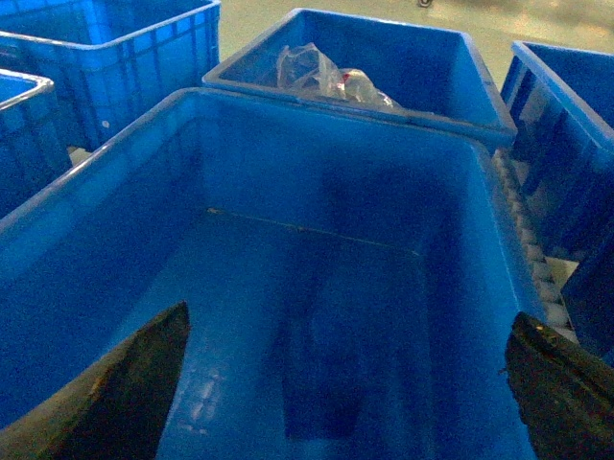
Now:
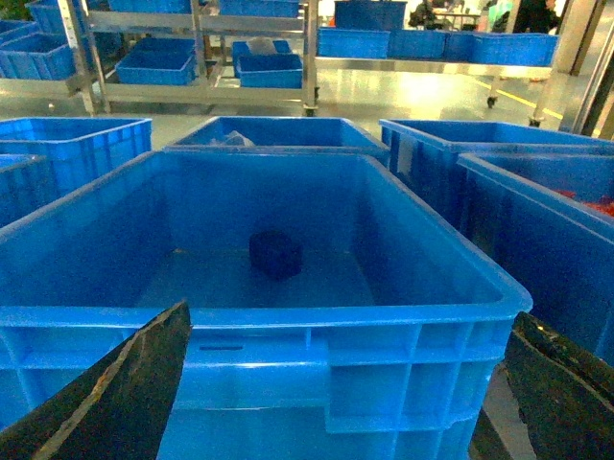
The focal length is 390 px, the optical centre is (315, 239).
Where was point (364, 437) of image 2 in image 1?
out of view
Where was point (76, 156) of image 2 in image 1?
[112, 65]
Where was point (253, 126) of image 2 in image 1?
[344, 27]
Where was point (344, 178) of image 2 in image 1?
[437, 167]
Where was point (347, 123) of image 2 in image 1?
[468, 47]
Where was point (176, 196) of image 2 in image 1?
[214, 149]
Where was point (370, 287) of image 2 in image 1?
[431, 332]
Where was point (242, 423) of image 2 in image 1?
out of view
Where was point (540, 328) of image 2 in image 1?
on the gripper
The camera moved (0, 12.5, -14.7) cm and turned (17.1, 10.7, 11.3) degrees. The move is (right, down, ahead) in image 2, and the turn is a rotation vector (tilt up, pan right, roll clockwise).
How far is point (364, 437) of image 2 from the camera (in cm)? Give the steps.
In image 1: out of view, so can't triangulate
Estimated depth ≈ 22.6 cm
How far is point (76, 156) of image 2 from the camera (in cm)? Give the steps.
In image 1: (112, 65)
Lens distortion: small
Without the rotation = (112, 65) rotated by (-17.1, -10.7, -11.3) degrees = (6, 229)
Shift in y = 229 - 156 = 73 px
Pixels from centre = 229 - 239 = -10 px
Depth = (focal length × move down - pixels from centre × move ahead) / shift = (390 × 12.5 - (-10) × (-14.7)) / 73 = (4875 - 147) / 73 = 4728 / 73 = 64.8 cm
